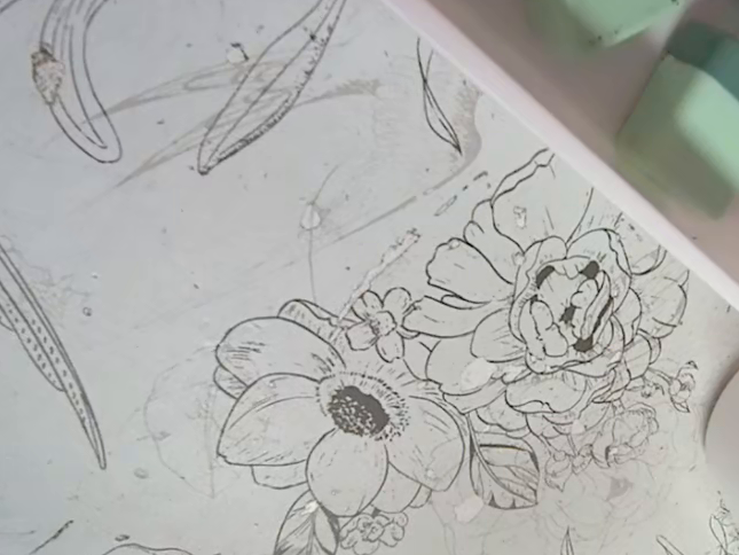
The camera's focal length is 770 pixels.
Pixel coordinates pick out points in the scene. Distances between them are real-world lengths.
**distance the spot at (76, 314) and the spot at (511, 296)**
I get 5.0 in.

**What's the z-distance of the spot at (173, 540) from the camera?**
It's about 10.4 in away.

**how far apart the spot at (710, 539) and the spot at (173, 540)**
About 9.8 in apart.

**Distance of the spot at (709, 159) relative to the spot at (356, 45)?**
Roughly 4.3 in in a straight line.

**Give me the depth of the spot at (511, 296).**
Its depth is about 10.4 in.

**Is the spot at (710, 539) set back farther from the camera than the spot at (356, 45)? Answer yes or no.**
yes

